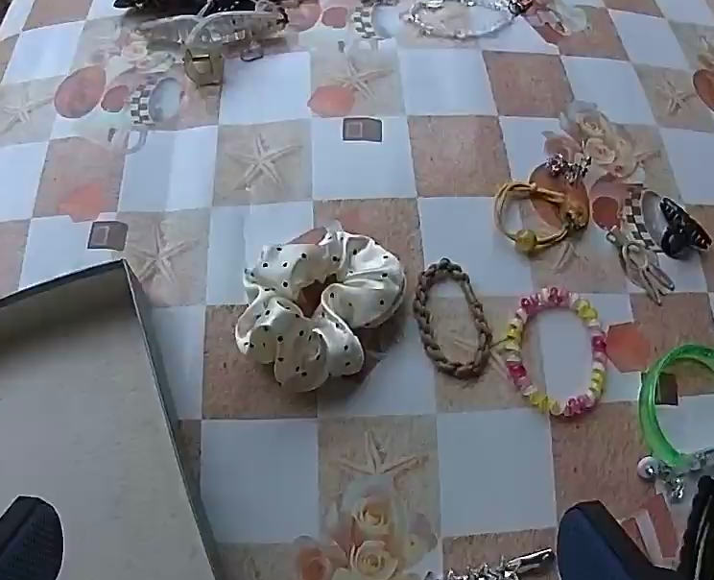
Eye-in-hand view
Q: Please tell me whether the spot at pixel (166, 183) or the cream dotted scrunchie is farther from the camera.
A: The spot at pixel (166, 183) is the more distant one.
